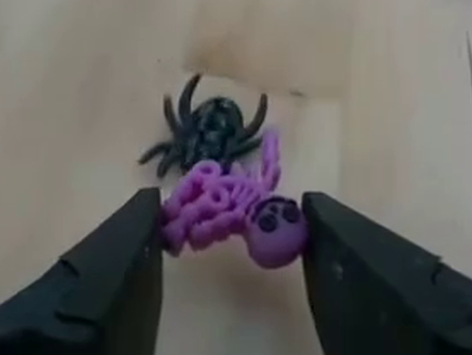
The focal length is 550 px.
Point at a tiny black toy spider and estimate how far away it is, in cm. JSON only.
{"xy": [210, 137], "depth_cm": 13.1}
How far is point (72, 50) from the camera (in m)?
0.150
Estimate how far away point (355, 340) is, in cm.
8.0
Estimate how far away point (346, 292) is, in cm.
8.2
